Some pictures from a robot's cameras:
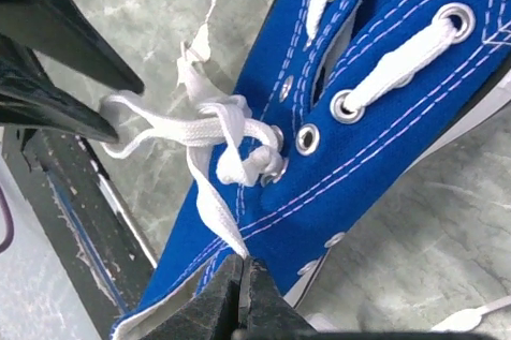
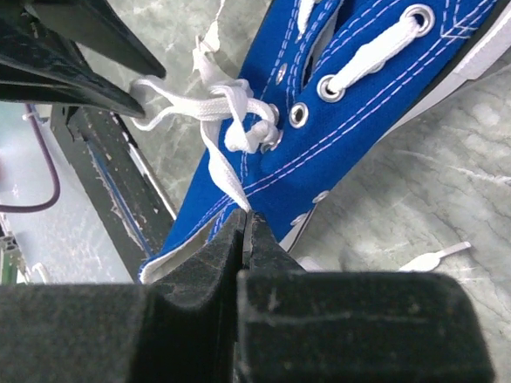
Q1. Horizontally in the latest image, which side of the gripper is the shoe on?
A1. right

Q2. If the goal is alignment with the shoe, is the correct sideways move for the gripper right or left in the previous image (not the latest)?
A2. right

